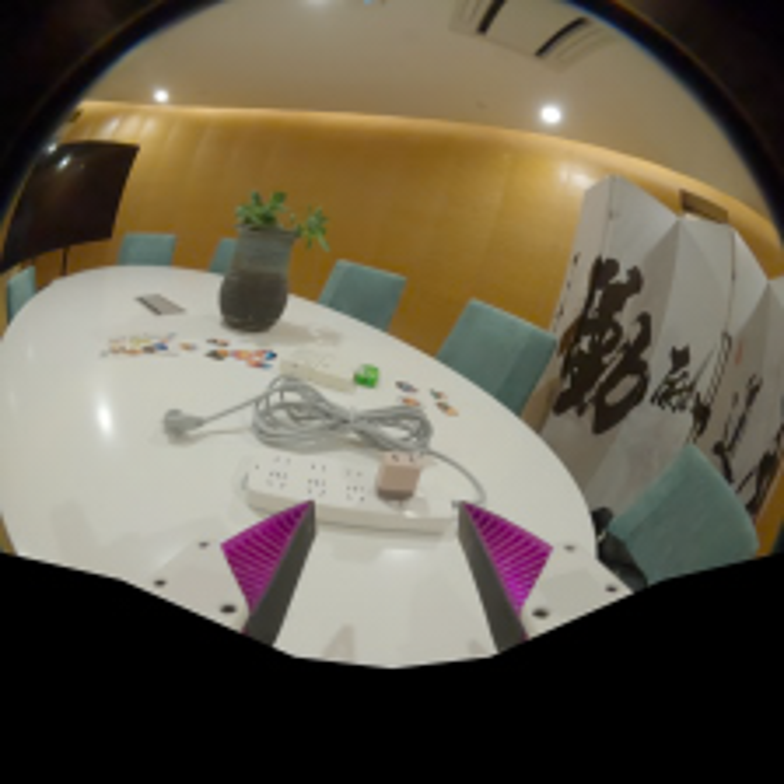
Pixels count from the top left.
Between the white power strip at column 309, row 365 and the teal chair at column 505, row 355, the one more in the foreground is the white power strip.
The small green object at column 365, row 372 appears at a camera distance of 66.9 centimetres.
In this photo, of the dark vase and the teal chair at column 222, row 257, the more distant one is the teal chair.
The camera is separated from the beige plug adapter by 30.8 centimetres.
